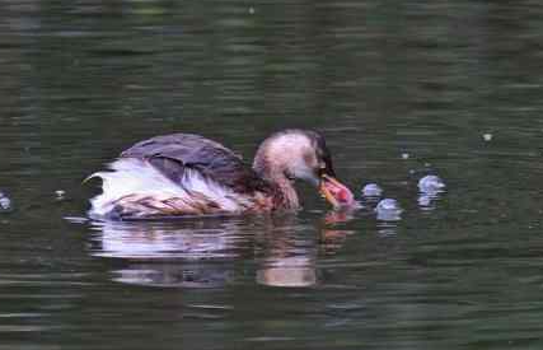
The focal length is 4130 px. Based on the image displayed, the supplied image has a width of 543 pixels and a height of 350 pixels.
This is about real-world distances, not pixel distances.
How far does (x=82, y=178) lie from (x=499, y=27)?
27.9ft

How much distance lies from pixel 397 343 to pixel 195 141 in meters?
4.63

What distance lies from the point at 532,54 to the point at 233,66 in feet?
6.84

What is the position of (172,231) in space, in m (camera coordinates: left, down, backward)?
(0.46, 0.26, -19.04)

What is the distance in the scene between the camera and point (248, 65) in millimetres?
26660

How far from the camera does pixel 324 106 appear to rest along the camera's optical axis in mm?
24506

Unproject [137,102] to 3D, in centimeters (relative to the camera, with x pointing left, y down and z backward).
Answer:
(80, -43, -2468)

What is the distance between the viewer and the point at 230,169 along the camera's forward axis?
63.7ft

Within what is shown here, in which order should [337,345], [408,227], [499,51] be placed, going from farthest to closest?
[499,51] > [408,227] > [337,345]

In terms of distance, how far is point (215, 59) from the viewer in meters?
27.0

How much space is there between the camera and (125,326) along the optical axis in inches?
608

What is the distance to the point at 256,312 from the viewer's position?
1586cm

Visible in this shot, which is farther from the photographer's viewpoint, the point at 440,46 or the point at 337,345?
the point at 440,46

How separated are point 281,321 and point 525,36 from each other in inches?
515

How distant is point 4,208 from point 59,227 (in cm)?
75

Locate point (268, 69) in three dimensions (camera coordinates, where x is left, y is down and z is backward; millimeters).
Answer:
(16, -676, -26458)

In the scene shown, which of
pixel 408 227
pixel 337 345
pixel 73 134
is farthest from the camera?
pixel 73 134

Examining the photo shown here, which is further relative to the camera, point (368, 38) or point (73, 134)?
point (368, 38)

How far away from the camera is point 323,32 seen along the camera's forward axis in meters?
28.9

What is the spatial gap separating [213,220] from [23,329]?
166 inches

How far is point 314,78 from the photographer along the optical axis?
2605cm

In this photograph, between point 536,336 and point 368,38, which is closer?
point 536,336

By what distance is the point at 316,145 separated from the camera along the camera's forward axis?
66.6ft
